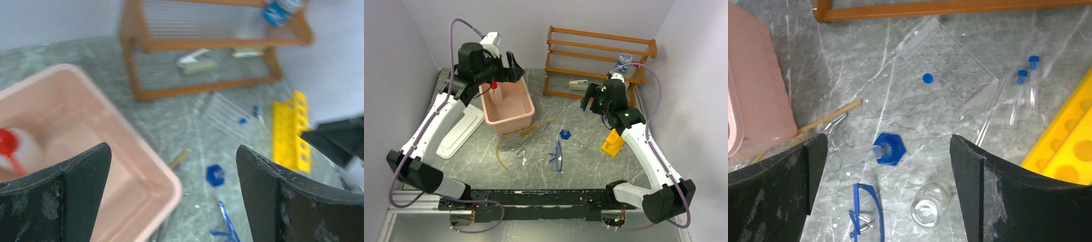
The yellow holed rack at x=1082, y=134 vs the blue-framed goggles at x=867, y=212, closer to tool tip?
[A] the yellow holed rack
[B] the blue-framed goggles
[A] the yellow holed rack

